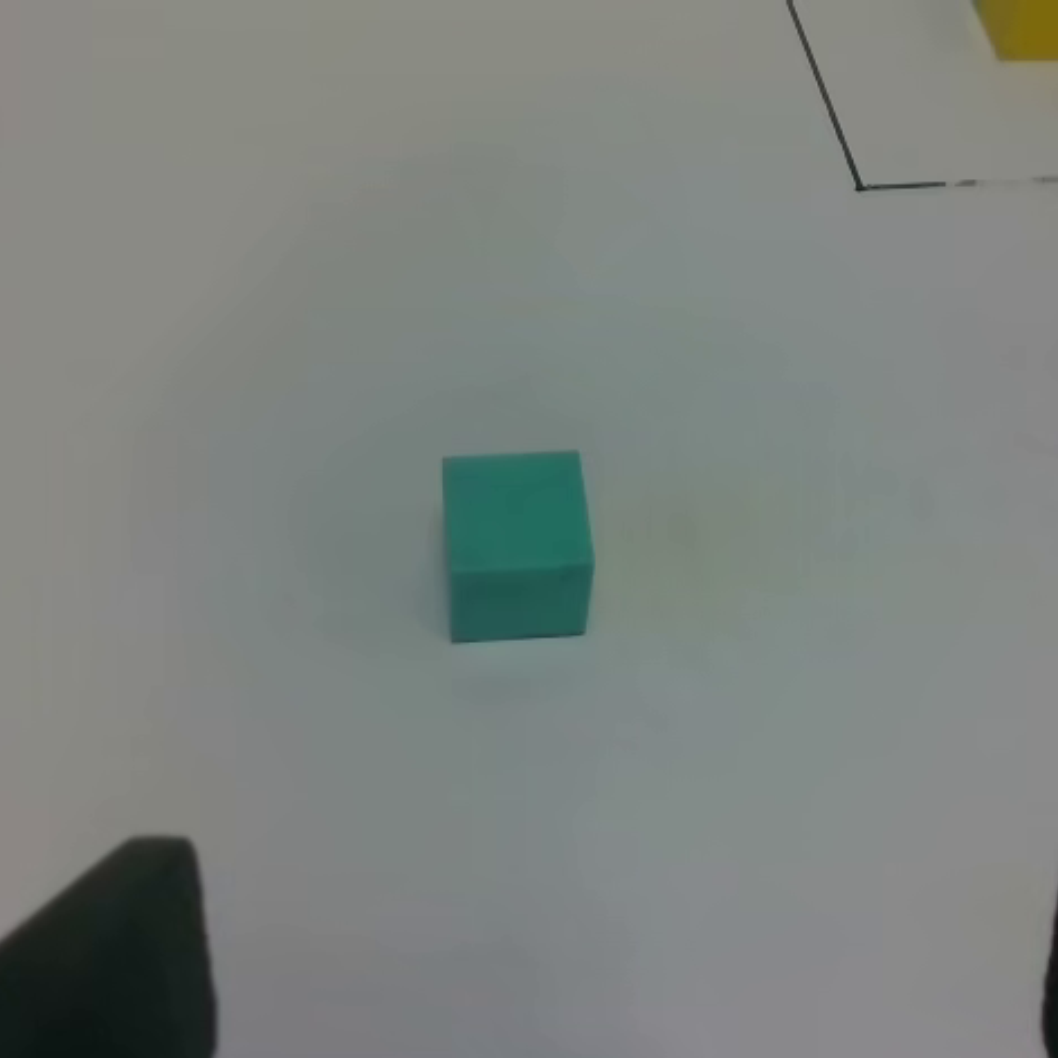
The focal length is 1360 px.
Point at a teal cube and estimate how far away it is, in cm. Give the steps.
Pixel: (515, 546)
Edge pixels: (514, 455), (523, 639)
Size in pixels = √((523 - 514)² + (639 - 455)²) = 184 px
True size ≈ 5.3 cm
Depth = focal length · true size / size in pixels = 1360 · 5.3 / 184 = 39.2 cm
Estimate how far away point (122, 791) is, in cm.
35.9
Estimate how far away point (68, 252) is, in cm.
46.8
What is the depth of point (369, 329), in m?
0.456
